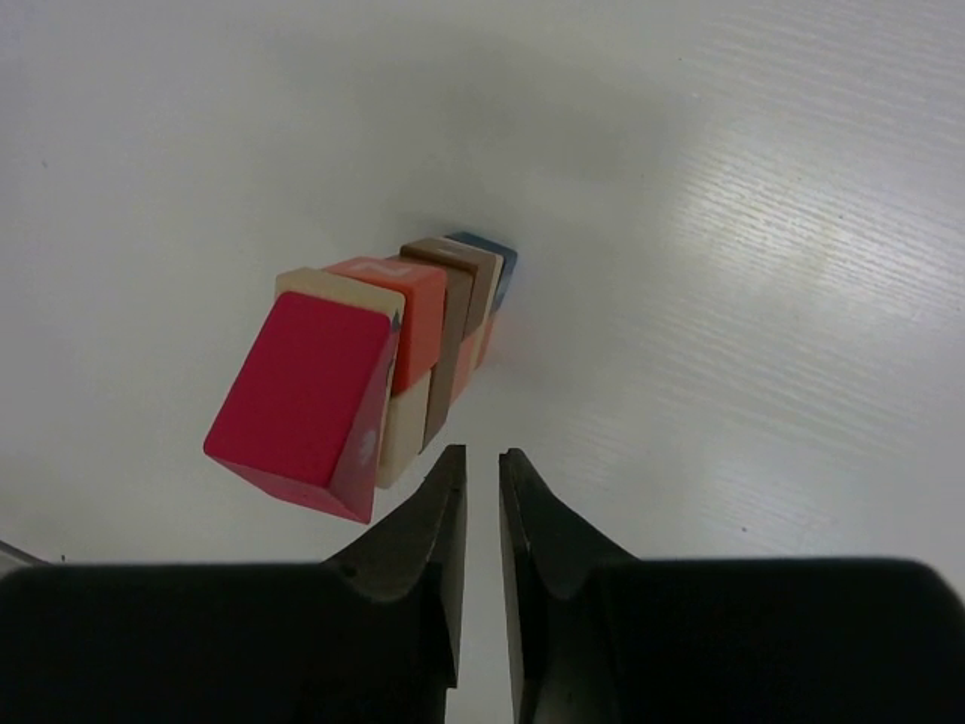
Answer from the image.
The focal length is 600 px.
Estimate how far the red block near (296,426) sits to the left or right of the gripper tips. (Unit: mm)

40 mm to the left

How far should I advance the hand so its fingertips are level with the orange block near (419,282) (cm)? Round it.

roughly 4 cm

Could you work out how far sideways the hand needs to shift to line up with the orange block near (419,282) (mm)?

17 mm to the left

